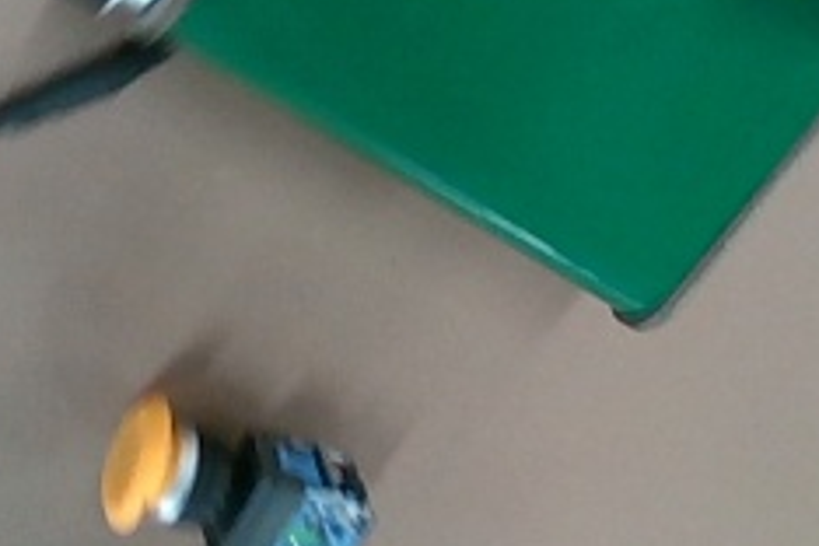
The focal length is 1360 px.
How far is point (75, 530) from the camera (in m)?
0.44
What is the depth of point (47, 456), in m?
0.43
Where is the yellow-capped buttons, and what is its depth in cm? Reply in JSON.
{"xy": [239, 484], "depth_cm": 41.5}
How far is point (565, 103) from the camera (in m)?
0.33
